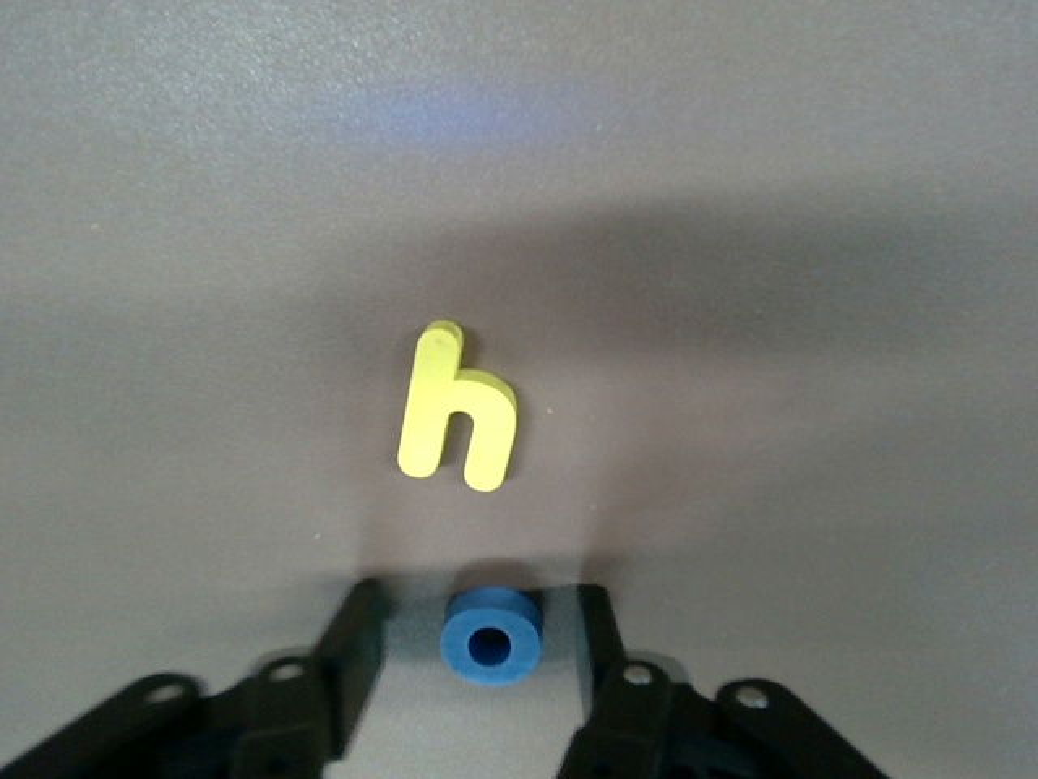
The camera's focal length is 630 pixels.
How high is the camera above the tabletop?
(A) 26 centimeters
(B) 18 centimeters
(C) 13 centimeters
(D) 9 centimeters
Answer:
(C) 13 centimeters
